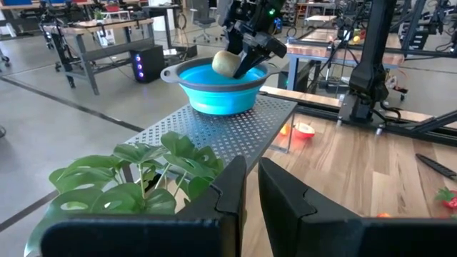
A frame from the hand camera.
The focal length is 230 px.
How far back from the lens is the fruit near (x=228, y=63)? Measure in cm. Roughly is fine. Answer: 45 centimetres.
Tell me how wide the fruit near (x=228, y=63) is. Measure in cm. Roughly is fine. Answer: 6 centimetres.
